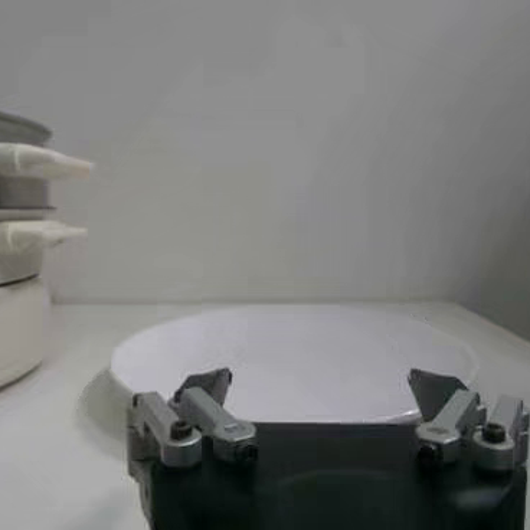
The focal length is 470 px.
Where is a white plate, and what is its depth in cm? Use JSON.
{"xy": [320, 359], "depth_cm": 49.2}
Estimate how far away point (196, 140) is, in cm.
72.4
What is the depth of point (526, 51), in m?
0.756
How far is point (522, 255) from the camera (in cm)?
81.5
